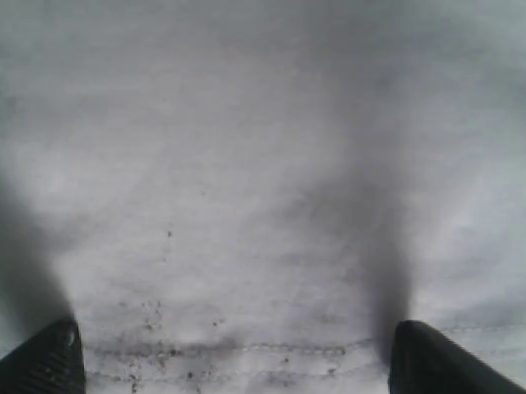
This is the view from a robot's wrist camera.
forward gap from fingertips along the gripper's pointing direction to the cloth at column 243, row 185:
0.6 cm.
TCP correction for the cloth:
Right: 0.1 cm; up: 4.2 cm.
